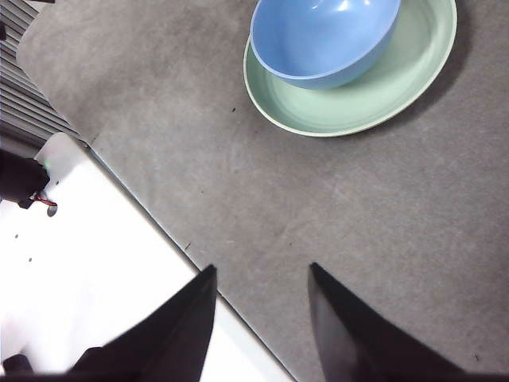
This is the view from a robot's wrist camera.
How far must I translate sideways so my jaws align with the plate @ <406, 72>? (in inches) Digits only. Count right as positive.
+5.1

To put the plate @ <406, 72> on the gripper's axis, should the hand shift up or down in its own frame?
up

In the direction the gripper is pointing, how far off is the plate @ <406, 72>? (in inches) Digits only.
9.1

